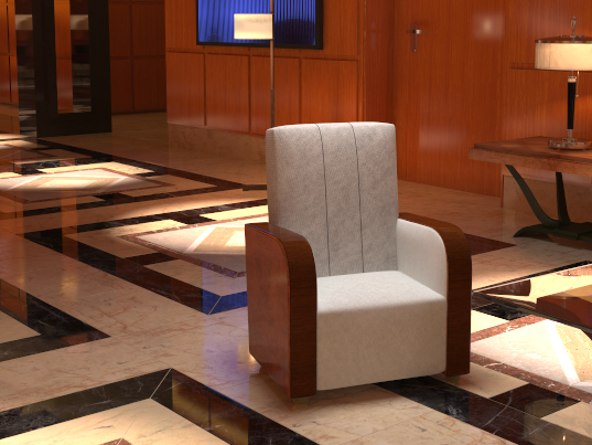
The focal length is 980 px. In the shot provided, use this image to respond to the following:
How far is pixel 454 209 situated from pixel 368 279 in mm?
3558

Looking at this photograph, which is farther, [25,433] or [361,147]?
[361,147]

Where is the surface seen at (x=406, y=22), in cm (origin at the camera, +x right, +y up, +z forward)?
(94, 171, 824)

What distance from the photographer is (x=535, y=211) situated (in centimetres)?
614

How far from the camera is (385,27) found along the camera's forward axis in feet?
27.2

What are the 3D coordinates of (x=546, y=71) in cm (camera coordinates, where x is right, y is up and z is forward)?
(175, 105, 672)

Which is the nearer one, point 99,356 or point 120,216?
point 99,356

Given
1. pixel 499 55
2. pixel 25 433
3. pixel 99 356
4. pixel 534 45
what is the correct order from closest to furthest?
pixel 25 433
pixel 99 356
pixel 534 45
pixel 499 55

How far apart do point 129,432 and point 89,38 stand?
9.16 meters

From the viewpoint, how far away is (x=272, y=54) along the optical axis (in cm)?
780

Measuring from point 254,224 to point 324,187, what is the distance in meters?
0.32

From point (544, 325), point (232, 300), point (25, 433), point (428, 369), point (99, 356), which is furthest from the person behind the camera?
point (232, 300)

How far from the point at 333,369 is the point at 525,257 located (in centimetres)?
251

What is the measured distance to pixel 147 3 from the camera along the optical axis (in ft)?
47.3

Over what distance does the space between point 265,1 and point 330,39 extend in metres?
0.95

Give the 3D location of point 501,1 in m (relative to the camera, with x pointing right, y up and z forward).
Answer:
(1.59, 1.70, 7.41)

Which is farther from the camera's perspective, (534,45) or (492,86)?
(492,86)

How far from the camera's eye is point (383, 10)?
27.1 feet

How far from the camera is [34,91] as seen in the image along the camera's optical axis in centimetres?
1153

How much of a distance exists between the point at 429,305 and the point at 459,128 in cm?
447

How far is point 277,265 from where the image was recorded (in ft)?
11.7

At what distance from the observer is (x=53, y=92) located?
38.3 ft

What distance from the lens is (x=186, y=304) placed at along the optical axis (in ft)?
16.0
